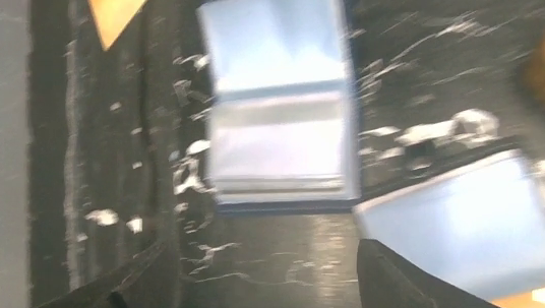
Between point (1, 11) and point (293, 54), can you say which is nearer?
point (293, 54)

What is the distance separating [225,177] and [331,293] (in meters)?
0.104

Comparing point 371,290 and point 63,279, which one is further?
point 63,279

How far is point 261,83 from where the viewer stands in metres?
0.299

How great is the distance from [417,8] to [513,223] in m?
0.140

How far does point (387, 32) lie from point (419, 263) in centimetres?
14.5

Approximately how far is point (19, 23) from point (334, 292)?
0.363 m

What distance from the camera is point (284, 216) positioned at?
0.981 ft

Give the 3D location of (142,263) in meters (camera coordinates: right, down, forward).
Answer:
(-0.034, 0.029, 0.113)

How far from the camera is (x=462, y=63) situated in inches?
10.47

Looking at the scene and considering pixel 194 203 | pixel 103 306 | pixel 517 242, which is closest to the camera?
pixel 103 306

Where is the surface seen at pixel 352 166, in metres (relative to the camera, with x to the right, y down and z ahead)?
(0.049, 0.008, 0.272)

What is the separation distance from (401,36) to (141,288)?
0.766ft

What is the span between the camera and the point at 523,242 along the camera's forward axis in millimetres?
236

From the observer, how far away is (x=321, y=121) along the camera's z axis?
10.87 inches

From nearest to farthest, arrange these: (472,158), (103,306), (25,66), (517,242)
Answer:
(103,306), (517,242), (472,158), (25,66)

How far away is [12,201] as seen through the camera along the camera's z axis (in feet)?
1.298

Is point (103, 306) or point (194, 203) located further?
point (194, 203)

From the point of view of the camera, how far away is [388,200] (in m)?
0.265

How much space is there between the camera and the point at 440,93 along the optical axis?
0.269m

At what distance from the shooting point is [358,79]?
288 millimetres

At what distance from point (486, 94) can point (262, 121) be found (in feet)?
0.445

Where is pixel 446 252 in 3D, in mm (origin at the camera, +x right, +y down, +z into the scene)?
(101, 57, 249)
